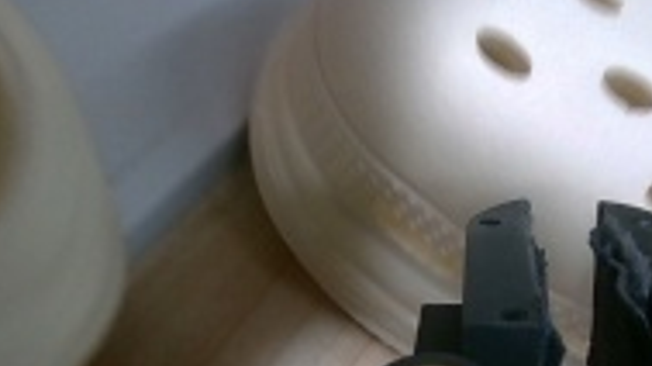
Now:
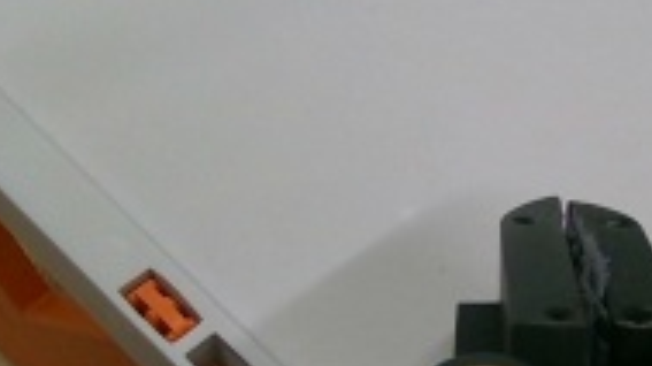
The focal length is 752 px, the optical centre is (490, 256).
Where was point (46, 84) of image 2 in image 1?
out of view
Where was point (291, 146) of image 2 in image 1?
out of view
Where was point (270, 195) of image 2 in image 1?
out of view
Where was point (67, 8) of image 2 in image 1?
out of view
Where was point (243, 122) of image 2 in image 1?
out of view
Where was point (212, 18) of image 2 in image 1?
out of view
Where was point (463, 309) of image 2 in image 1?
on the gripper
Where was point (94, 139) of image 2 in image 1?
out of view
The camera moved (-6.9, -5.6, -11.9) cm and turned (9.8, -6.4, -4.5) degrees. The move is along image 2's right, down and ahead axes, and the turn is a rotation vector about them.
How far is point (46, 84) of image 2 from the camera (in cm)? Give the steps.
In image 1: out of view, so can't triangulate
Depth ~ 10.7 cm
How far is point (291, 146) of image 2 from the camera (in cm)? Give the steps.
In image 1: out of view, so can't triangulate
Depth ~ 11.4 cm
